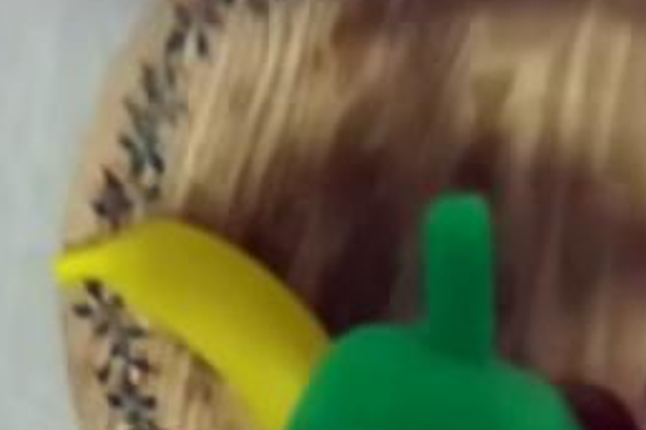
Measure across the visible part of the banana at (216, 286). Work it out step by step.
Physical size ≈ 3.3 cm
Opposite edges: (177, 338), (243, 252)
Size in the image = sqrt((243 - 177)^2 + (338 - 252)^2) = 108 px
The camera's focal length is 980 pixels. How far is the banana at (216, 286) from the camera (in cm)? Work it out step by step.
Depth = focal length * physical size / size in the image = 980 * 3.3 / 108 = 29.9 cm
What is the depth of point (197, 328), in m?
0.289
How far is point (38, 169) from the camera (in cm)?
32.8
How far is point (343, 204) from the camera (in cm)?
31.6
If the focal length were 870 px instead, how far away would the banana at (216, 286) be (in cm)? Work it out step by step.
Depth = focal length * physical size / size in the image = 870 * 3.3 / 108 = 26.6 cm
